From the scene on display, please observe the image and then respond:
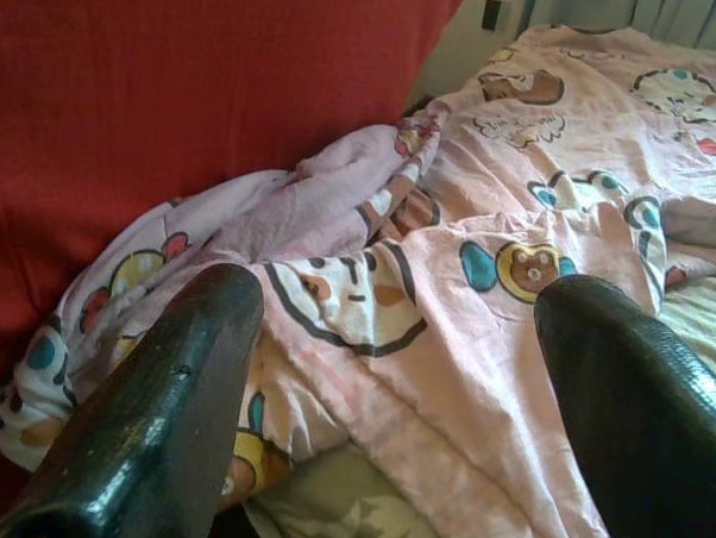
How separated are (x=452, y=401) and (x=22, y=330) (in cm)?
32.8

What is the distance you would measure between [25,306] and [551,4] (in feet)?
4.059

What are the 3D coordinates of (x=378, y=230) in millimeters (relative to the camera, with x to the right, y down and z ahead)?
(20, -39, 501)

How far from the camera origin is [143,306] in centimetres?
39.6

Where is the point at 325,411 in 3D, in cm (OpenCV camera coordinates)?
(-2.4, 10.0, 33.9)

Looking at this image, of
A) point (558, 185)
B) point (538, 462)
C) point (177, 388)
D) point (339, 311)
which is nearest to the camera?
point (177, 388)

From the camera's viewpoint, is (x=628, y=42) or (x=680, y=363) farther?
(x=628, y=42)

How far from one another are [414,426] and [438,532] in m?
0.068

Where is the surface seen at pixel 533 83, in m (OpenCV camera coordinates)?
(0.298, -0.316, 0.820)

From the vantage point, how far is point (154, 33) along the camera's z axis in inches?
12.72

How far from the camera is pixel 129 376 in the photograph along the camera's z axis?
63mm

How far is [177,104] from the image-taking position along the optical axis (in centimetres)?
38.3

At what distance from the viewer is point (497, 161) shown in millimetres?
628

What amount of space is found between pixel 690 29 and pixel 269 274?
47.07 inches

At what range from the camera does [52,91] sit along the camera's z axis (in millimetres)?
294

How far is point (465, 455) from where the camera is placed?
1.067 ft

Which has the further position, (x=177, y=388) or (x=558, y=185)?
(x=558, y=185)

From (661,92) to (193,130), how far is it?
81.6 cm

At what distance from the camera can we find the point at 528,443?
0.324m

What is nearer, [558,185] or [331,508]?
[331,508]

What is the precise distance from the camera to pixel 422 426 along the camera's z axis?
341 millimetres

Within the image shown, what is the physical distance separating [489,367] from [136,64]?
1.077 ft

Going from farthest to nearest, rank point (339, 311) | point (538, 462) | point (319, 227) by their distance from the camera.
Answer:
point (319, 227) → point (339, 311) → point (538, 462)
